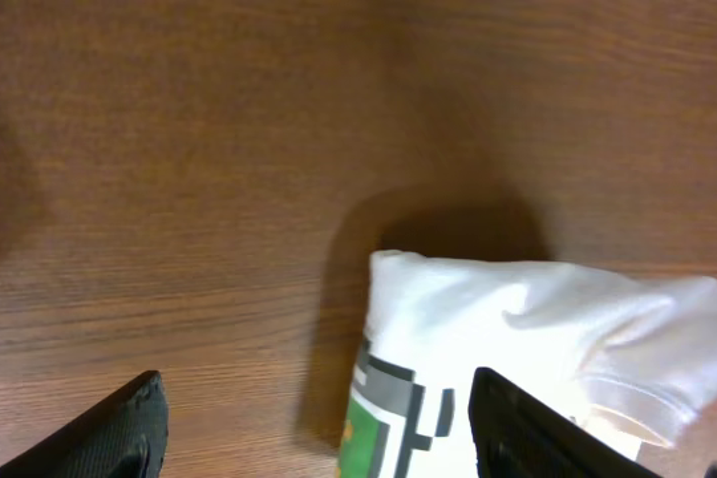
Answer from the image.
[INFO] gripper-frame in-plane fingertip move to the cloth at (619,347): right 15.6 cm, then down 7.6 cm
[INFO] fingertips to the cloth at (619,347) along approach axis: 10.5 cm
